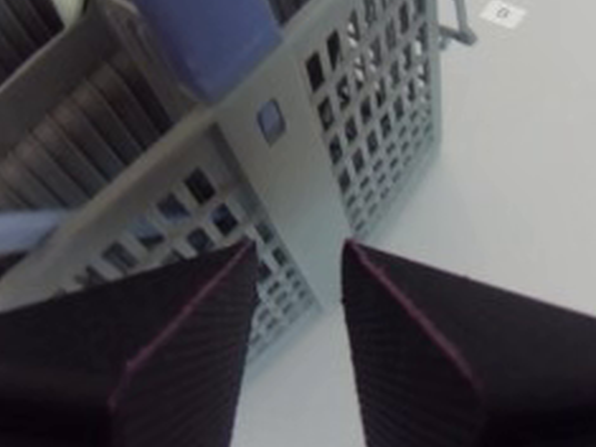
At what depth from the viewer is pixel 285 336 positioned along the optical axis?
190mm

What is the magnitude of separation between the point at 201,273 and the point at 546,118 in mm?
180

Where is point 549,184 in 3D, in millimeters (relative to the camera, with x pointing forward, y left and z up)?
(200, -93, 12)

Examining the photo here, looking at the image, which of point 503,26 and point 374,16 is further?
point 503,26

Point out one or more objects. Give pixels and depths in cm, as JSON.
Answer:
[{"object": "basket", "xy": [356, 57], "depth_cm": 12.1}]

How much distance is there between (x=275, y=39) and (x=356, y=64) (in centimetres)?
3.7

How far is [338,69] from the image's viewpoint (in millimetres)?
117

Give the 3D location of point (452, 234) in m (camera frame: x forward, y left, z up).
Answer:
(0.202, -0.055, -0.005)

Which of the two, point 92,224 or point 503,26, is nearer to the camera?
point 92,224

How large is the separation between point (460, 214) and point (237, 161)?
0.407 ft

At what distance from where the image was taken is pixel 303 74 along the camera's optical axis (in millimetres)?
103

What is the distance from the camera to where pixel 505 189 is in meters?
0.204

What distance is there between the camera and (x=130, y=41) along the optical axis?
0.439ft

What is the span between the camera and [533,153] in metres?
0.208

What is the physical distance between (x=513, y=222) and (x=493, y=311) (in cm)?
14.3

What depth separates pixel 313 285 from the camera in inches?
6.49

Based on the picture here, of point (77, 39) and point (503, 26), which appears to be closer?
point (77, 39)

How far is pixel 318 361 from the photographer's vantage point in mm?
192
